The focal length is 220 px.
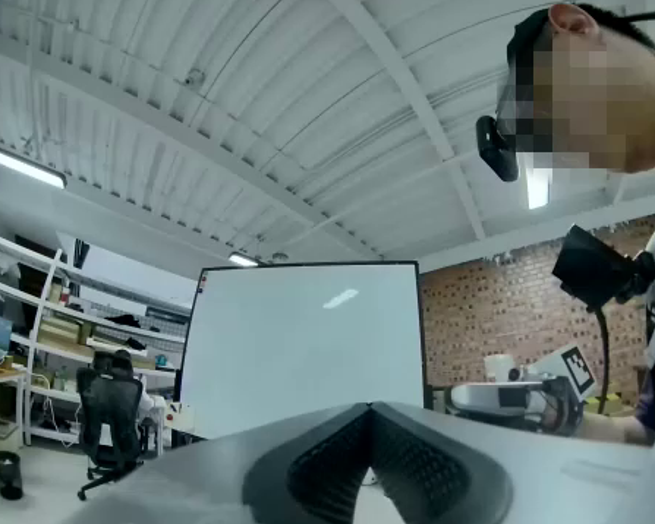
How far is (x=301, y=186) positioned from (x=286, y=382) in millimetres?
1827

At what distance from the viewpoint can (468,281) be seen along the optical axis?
85.78 inches

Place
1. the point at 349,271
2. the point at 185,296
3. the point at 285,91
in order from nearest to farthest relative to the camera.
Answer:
the point at 349,271, the point at 285,91, the point at 185,296

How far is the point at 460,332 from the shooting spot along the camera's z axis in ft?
6.59

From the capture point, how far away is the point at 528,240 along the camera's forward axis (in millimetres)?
1859

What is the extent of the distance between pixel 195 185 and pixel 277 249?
1339 millimetres

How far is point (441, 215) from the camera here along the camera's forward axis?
231.1cm

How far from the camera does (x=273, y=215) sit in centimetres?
259.0

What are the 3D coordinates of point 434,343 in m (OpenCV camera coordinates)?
(1.168, 0.889, 2.150)

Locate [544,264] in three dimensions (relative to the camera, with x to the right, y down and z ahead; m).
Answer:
(2.202, -0.043, 1.655)

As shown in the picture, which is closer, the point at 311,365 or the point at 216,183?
the point at 311,365

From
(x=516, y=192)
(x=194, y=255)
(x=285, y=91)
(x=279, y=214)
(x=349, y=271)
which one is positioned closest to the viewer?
(x=349, y=271)

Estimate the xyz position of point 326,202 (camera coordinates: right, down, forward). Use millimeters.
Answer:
(-22, -630, 2348)

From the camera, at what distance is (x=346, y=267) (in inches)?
40.06

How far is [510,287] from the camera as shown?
182.1 centimetres

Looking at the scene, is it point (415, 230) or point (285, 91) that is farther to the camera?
point (415, 230)

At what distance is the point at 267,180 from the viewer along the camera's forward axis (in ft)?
6.75

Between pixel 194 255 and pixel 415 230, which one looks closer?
pixel 415 230

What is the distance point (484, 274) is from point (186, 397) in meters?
2.74

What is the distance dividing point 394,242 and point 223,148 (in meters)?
2.21

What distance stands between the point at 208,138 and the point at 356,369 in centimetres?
206.0

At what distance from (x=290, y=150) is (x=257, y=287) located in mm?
1294

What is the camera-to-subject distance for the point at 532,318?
155.9 centimetres
